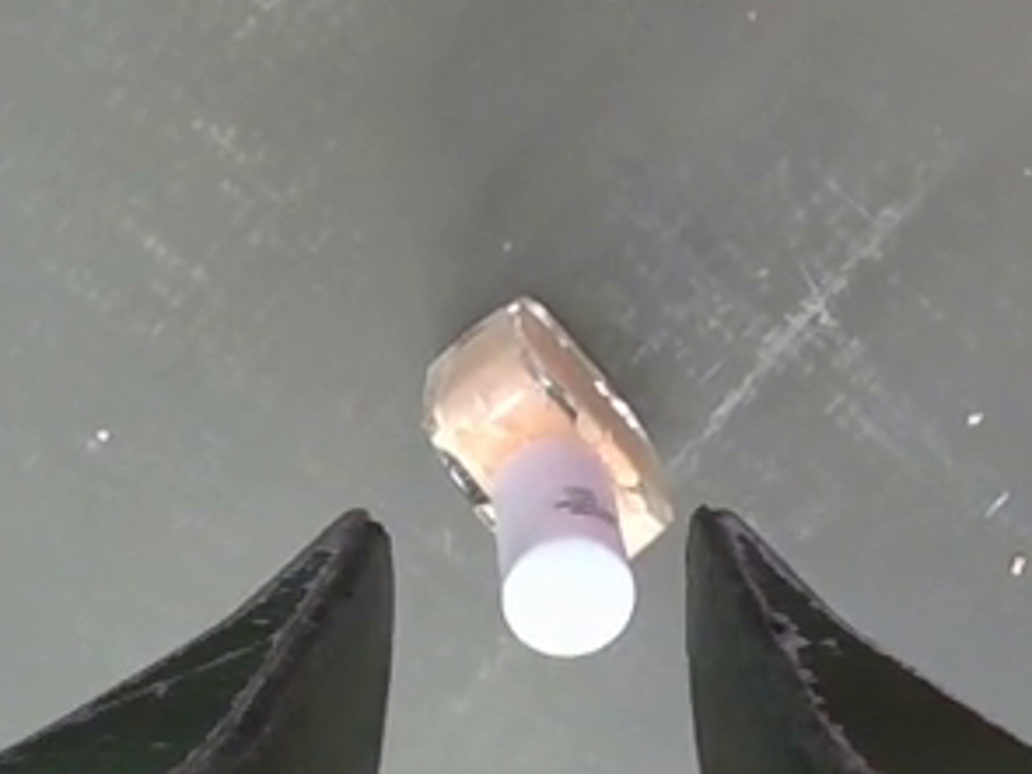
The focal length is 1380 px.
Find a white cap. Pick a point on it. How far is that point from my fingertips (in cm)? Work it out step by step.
Where the fingertips would meet: pixel (538, 538), depth ≈ 14.9 cm
White cap: pixel (568, 586), depth ≈ 15.7 cm
Ahead = object depth − fingertip depth = 15.7 − 14.9 = 0.8 cm
Right of the fingertips ≈ 0.3 cm
Down from the fingertips ≈ 0.7 cm
Straight-line distance = √(ahead² + right² + down²) = √(0.8² + 0.3² + 0.7²) = 1.1 cm
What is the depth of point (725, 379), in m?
0.223
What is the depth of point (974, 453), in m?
0.229
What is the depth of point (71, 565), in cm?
22.6
